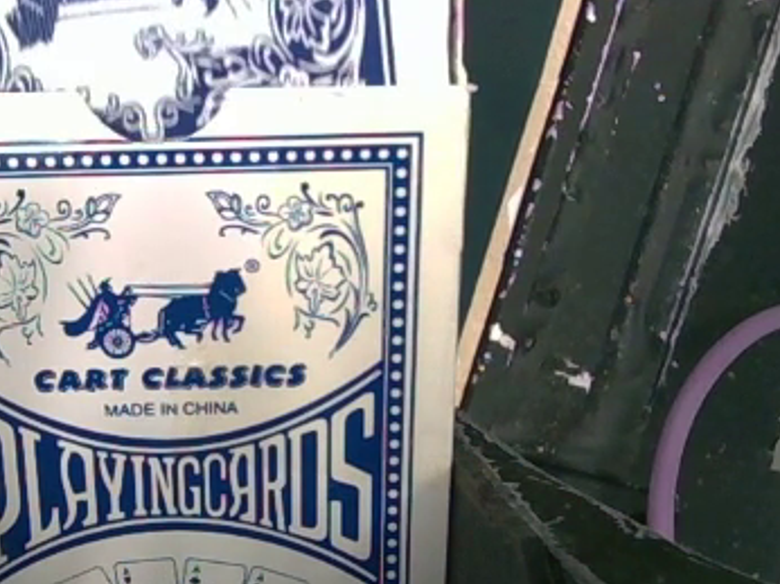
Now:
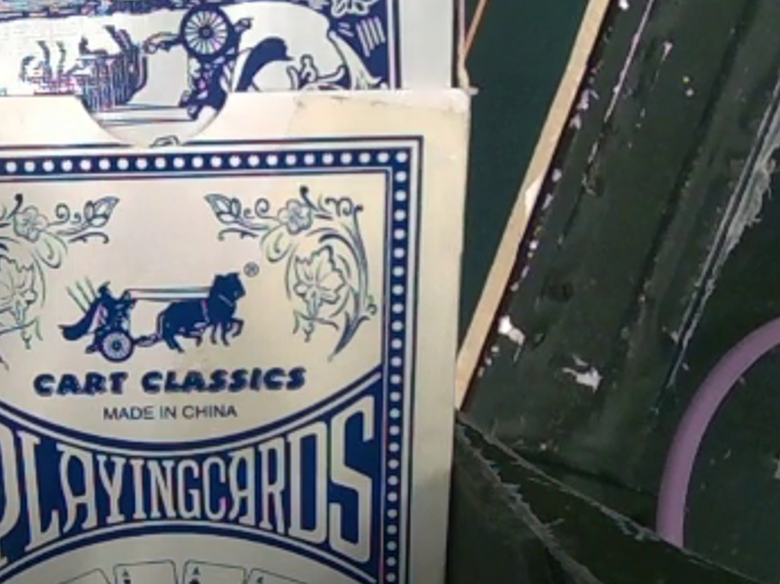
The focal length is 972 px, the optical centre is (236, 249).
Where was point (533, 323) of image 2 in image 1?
[522, 329]
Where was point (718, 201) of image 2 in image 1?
[696, 202]
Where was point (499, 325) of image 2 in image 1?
[490, 332]
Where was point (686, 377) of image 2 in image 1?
[675, 374]
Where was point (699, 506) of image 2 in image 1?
[698, 500]
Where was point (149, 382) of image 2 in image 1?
moved
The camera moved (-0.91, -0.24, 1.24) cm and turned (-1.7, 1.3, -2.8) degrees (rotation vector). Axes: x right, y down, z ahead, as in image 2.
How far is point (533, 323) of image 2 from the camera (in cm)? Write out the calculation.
In image 1: (522, 329)
Lens distortion: small
Corrected for the turn = (522, 329) rotated by (1.7, -1.3, 2.8) degrees = (494, 313)
Shift in x = 494 - 533 = -39 px
Pixels from centre = 494 - 236 = 258 px
Depth = (focal length * move right - pixels from centre * move ahead) / shift = (972 * (-0.91) - 258 * 1.24) / (-39) = (-884.52 - 319.92) / (-39) = -1204.44 / (-39) = 30.9 cm
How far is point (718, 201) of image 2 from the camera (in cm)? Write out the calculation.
In image 1: (696, 202)
Lens distortion: small
Corrected for the turn = (696, 202) rotated by (1.7, -1.3, 2.8) degrees = (672, 196)
Shift in x = 672 - 718 = -46 px
Pixels from centre = 672 - 236 = 436 px
Depth = (focal length * move right - pixels from centre * move ahead) / shift = (972 * (-0.91) - 436 * 1.24) / (-46) = (-884.52 - 540.64) / (-46) = -1425.16 / (-46) = 31.0 cm
